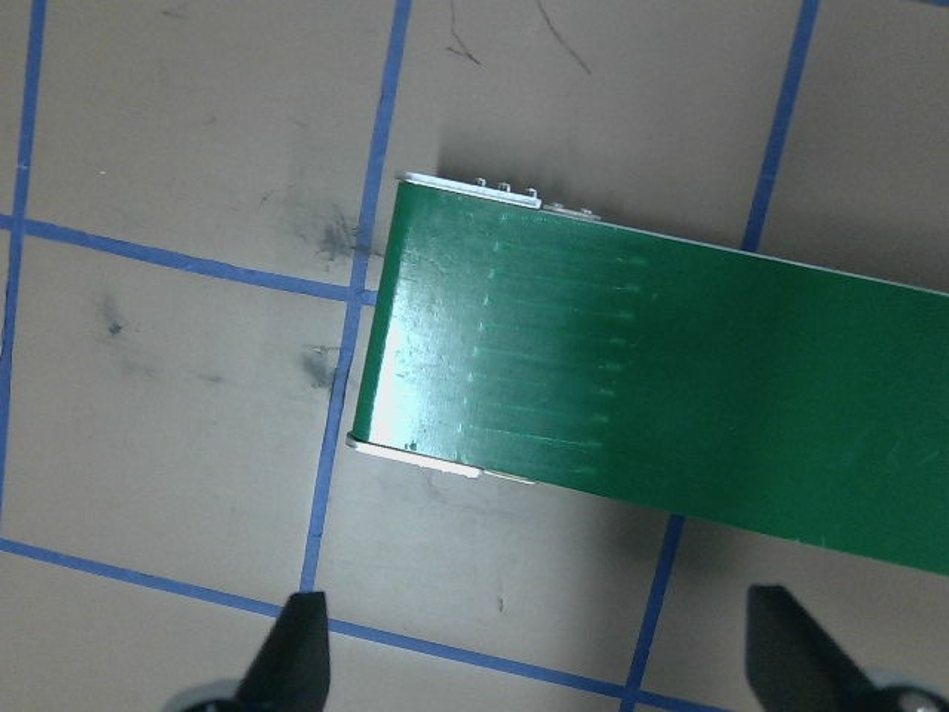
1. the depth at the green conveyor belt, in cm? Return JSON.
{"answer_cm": 37.3}
